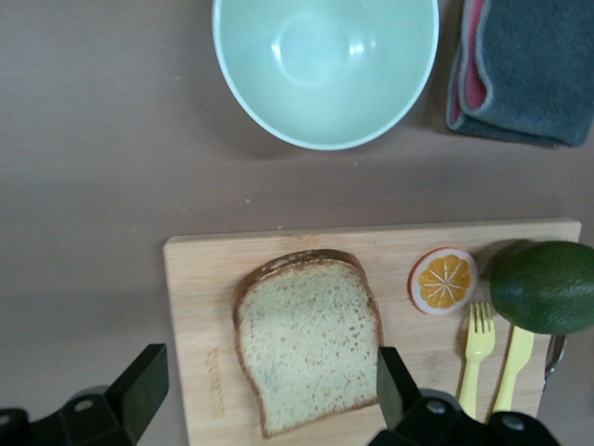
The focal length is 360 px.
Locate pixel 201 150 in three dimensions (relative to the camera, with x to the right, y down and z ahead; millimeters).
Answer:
(-68, -51, 249)

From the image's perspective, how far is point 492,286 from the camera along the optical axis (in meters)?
0.269

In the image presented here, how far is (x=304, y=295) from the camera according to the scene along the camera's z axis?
0.261 metres

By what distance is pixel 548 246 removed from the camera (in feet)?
0.836

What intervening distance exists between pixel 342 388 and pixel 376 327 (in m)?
0.065

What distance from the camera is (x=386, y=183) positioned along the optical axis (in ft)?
0.902

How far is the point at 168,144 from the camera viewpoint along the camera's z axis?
0.245 meters

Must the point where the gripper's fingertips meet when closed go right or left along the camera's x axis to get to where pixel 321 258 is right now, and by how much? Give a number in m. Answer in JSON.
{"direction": "right", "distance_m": 0.027}

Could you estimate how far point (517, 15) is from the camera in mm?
234

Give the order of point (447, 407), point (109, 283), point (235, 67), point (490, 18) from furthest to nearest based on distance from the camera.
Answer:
point (109, 283)
point (490, 18)
point (235, 67)
point (447, 407)

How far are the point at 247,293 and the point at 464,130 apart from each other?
0.642 feet

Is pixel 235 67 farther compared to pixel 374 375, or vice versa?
pixel 374 375

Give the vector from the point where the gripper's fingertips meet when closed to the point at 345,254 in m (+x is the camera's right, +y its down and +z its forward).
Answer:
(0.045, -0.038, 0.105)

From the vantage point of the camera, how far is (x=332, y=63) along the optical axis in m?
0.233

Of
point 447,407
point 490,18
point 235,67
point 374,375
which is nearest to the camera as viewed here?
point 447,407

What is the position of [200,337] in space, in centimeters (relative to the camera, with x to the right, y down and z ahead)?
(-7.6, 8.7, 27.5)

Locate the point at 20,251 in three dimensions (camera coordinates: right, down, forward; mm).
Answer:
(-195, 19, 249)

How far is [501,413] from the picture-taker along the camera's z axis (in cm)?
10.1

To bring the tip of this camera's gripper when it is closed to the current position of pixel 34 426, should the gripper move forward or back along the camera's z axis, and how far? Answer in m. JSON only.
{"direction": "back", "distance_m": 0.060}

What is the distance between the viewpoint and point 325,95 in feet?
0.774

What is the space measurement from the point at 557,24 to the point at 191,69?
24.9cm

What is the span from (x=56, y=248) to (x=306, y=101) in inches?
7.98

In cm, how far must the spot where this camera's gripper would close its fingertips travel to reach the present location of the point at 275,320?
10.1

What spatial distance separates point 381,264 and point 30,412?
0.302 m

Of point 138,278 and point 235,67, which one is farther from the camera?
point 138,278

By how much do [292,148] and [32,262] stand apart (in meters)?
0.202

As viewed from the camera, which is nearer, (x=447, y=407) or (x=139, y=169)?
(x=447, y=407)
